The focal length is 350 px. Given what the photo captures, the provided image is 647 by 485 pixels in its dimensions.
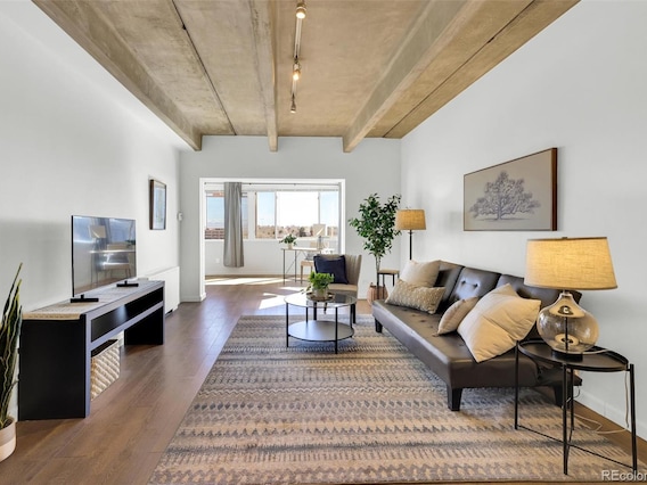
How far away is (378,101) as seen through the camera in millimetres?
3835

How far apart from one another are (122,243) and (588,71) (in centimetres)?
383

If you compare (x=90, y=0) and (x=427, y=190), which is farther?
(x=427, y=190)

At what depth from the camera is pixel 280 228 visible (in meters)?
9.01

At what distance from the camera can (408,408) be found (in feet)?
7.88

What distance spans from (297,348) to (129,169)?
280cm

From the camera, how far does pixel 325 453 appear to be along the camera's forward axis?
1908 mm

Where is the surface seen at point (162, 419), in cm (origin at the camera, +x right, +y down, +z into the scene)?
(-105, 116, 224)

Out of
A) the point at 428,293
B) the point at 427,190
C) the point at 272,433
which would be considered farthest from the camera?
the point at 427,190

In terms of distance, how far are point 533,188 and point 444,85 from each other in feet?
5.25

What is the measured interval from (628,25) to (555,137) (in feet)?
2.43

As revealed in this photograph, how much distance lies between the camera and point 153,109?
12.0 feet

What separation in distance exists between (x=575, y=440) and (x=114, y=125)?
4610 mm

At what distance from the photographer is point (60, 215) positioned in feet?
8.84

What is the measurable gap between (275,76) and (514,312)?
289cm

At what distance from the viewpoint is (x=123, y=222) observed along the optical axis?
124 inches

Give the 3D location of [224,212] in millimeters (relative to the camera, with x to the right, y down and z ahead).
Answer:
(-2461, -752, 8618)

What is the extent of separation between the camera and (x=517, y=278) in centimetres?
284

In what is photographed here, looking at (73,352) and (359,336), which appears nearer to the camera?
(73,352)

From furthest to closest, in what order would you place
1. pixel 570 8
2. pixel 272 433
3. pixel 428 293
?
1. pixel 428 293
2. pixel 570 8
3. pixel 272 433

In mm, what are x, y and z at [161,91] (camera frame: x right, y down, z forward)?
(-1801, -1672, 3807)

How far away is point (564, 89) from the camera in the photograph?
2.58 m

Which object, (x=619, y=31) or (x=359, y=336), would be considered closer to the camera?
(x=619, y=31)
